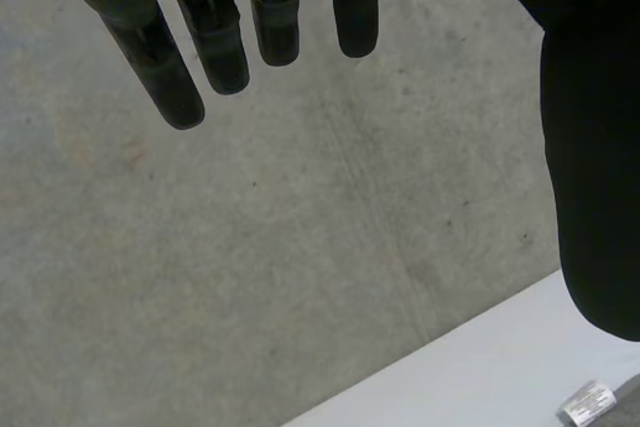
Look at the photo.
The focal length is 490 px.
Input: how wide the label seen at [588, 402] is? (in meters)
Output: 0.032 meters.
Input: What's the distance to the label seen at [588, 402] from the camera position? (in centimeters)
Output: 45.4 centimeters.
